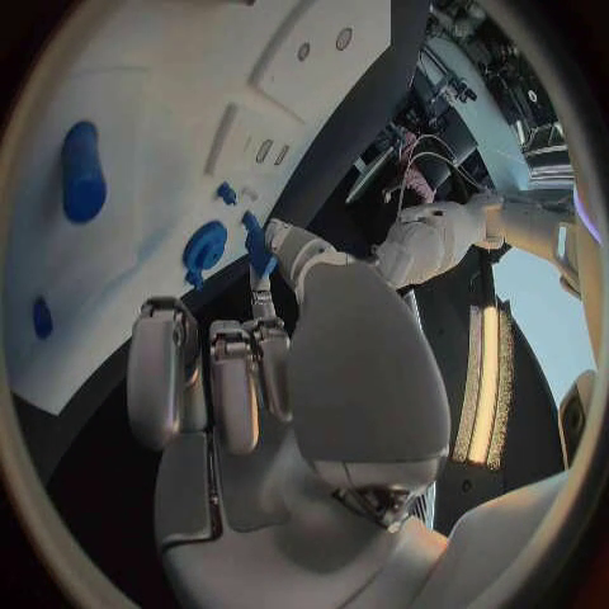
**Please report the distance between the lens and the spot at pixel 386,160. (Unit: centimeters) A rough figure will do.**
About 113 cm.

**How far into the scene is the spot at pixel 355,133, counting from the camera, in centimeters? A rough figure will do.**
About 30 cm.

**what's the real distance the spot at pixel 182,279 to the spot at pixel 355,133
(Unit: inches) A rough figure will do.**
About 16 in.

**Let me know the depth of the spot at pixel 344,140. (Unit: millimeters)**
About 286 mm.

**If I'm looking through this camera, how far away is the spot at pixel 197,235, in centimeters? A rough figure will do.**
About 16 cm.

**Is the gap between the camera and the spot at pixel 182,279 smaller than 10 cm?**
No.

